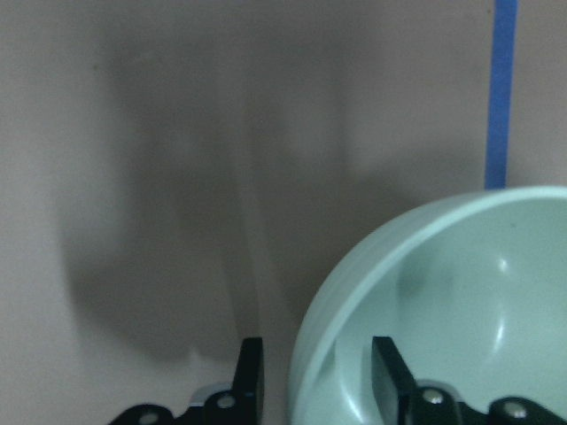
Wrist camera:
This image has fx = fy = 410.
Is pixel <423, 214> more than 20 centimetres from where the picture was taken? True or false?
False

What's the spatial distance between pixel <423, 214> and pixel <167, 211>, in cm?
Estimated: 8.4 centimetres.

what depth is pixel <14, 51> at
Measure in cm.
It's about 12.1 centimetres away.

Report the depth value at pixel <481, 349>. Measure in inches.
Looks like 6.6 inches.

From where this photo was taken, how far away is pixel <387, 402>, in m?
Estimated at 0.132 metres.

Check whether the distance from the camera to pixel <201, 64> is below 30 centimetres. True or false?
True

